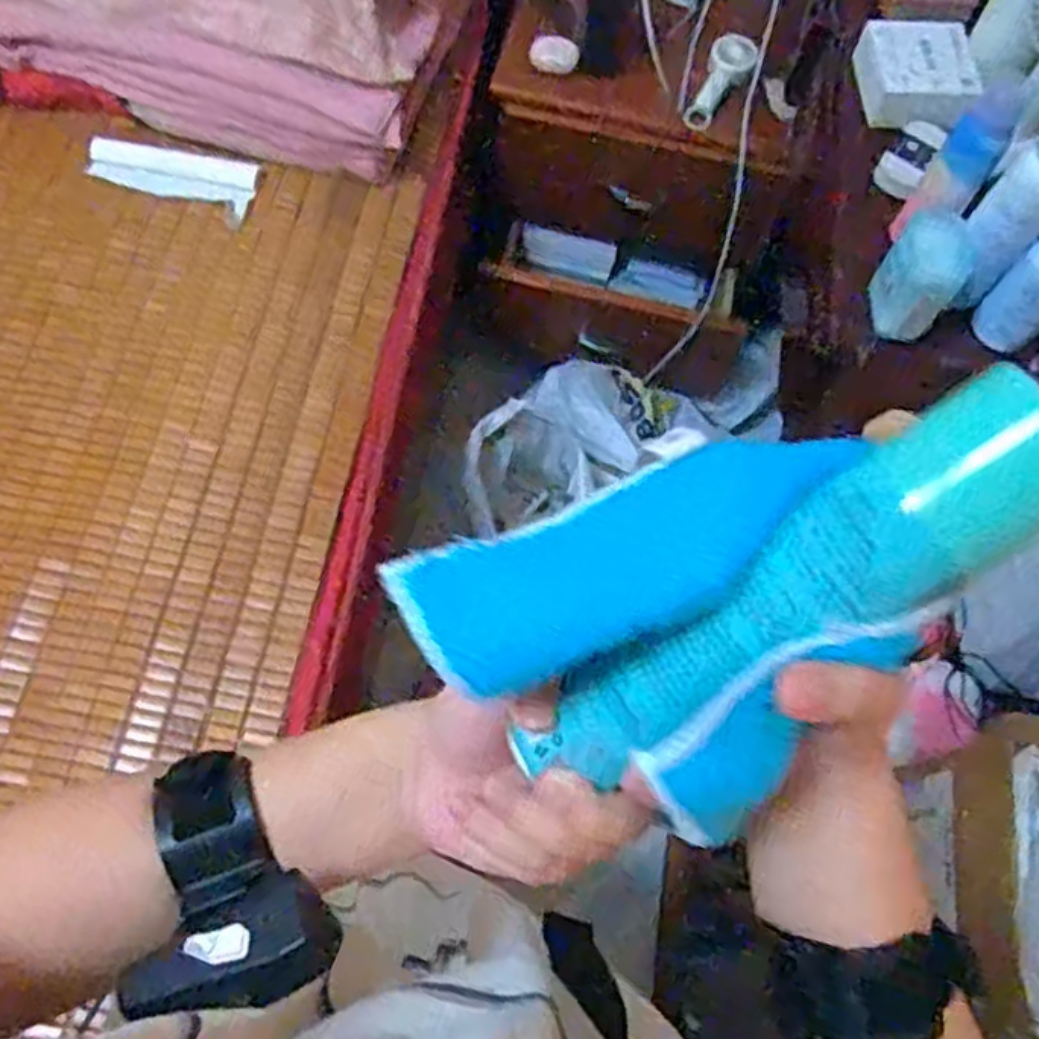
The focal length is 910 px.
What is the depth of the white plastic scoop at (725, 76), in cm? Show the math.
Edges: (742, 34), (702, 130)
Actual size: about 13.5 cm
Size in the image = sqrt((742 - 702)^2 + (130 - 34)^2) = 104 px
Depth = focal length * actual size / size in the image = 910 * 13.5 / 104 = 118.1 cm
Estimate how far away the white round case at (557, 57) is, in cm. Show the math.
Edges: (528, 54), (580, 54)
Actual size: about 6.7 cm
Size in the image = 580 - 528 = 52 px
Depth = focal length * actual size / size in the image = 910 * 6.7 / 52 = 117.2 cm
